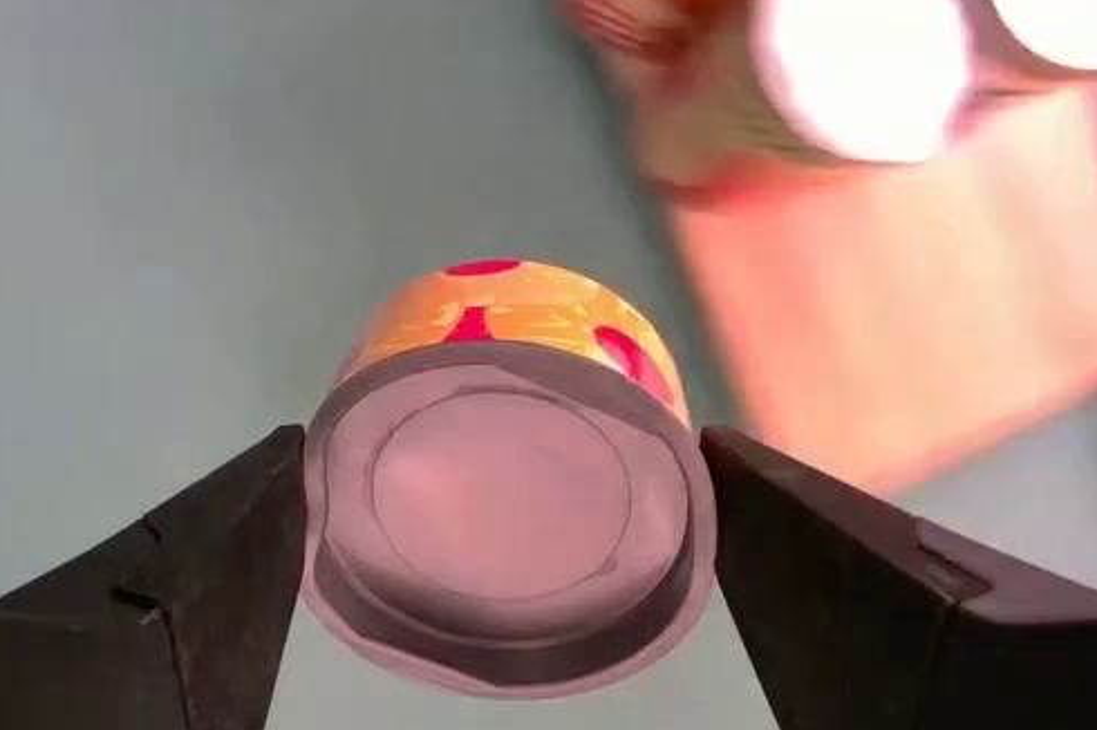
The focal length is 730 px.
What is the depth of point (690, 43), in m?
0.245
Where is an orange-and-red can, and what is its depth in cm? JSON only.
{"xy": [511, 482], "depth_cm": 10.6}
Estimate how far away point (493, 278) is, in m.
0.113
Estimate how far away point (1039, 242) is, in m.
0.302
